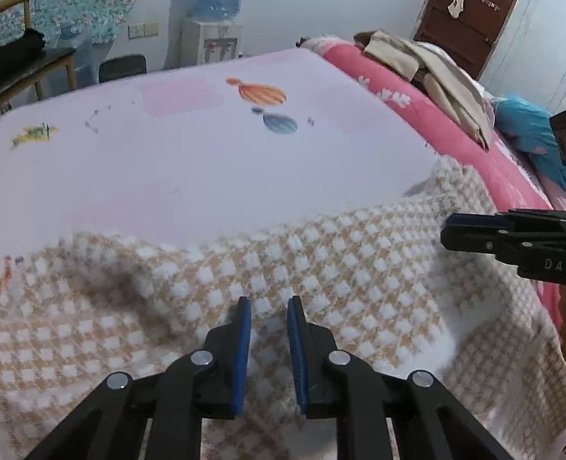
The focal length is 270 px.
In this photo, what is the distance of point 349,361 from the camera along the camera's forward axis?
0.075 meters

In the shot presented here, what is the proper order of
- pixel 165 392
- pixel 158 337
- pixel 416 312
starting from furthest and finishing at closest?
pixel 416 312
pixel 158 337
pixel 165 392

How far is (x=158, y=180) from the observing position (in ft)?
0.666

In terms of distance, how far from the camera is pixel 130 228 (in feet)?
0.553

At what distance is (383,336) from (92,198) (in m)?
0.224

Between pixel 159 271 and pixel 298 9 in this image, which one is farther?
pixel 298 9

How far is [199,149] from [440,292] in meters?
0.229

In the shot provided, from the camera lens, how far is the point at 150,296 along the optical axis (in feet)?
0.362

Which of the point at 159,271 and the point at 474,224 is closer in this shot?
the point at 159,271

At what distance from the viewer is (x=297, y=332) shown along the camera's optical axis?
0.309ft

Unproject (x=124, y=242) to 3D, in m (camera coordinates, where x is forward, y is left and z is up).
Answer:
(0.116, 0.076, -0.006)

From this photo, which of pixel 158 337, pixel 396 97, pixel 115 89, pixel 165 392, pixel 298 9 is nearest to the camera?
pixel 165 392

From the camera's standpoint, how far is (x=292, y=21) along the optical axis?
135.7 cm

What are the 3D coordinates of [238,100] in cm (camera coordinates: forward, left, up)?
(31.1, 5.3, 16.2)

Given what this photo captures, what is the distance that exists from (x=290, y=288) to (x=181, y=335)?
0.182ft

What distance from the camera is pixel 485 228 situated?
5.95 inches

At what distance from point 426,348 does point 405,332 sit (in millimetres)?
19

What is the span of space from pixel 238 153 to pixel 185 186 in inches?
2.54

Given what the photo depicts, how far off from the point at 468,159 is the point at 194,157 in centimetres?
37.6

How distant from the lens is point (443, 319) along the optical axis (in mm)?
145

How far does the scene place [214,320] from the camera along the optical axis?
110 millimetres

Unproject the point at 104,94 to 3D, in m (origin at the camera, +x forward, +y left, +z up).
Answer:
(0.273, 0.232, 0.184)

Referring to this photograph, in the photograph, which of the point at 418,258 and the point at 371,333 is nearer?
the point at 371,333
